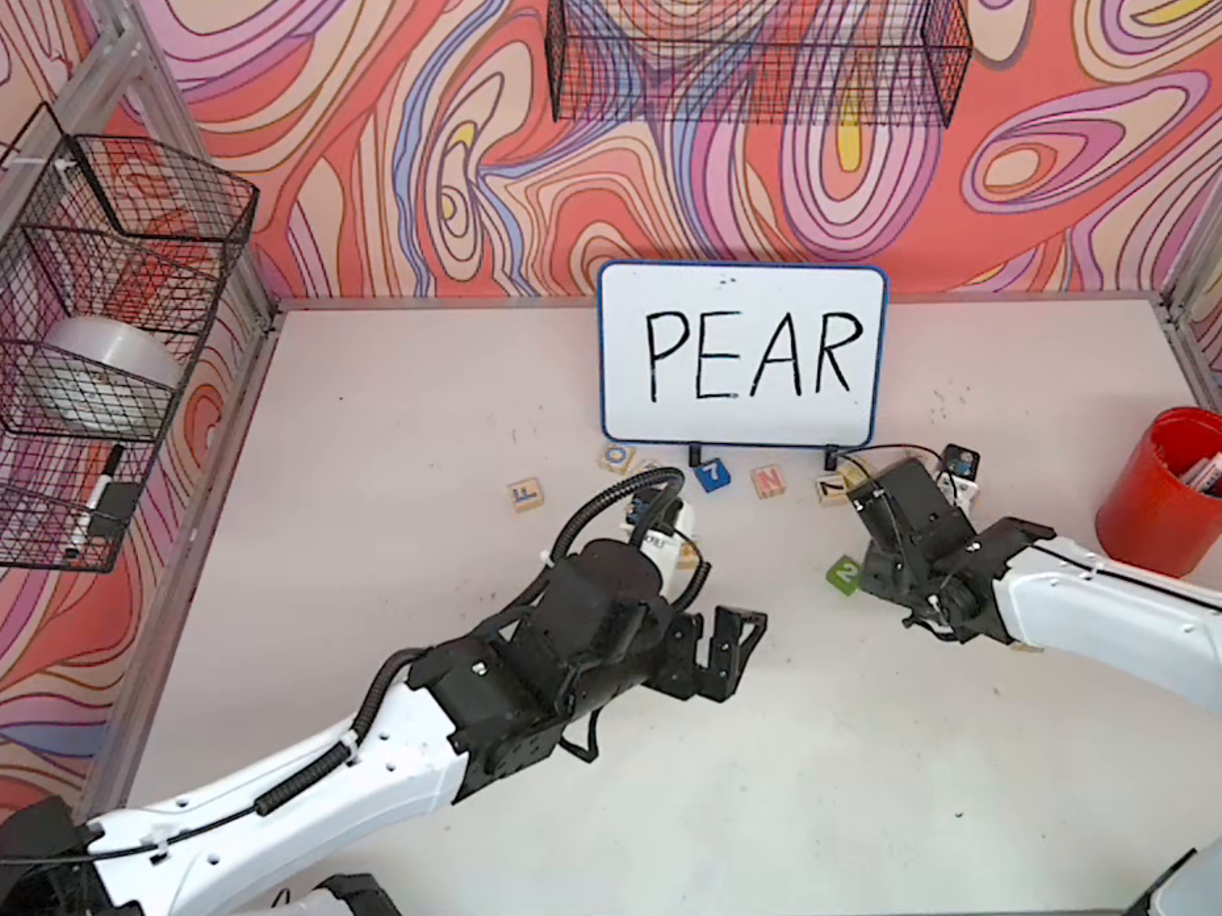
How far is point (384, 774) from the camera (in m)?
0.510
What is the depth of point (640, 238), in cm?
119.5
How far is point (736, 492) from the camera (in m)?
1.049
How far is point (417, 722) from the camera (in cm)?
54.3
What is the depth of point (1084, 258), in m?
1.236
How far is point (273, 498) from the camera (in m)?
1.368
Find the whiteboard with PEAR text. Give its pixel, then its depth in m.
(722, 355), 1.026 m
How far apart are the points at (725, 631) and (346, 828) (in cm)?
29.3
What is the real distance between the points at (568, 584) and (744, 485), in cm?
48.9
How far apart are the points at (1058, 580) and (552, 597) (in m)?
0.317
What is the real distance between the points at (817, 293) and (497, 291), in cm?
46.5
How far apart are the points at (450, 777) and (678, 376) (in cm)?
56.9
